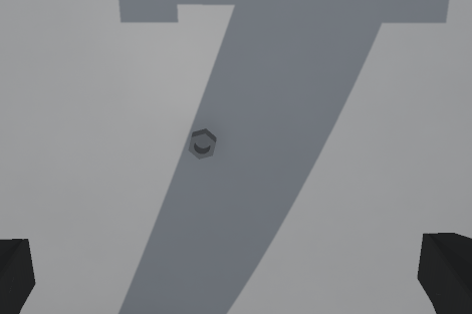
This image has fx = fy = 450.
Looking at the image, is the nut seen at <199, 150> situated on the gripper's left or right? left
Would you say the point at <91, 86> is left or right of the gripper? left
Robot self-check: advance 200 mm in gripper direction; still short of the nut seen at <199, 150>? no
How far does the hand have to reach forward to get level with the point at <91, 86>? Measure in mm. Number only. 169
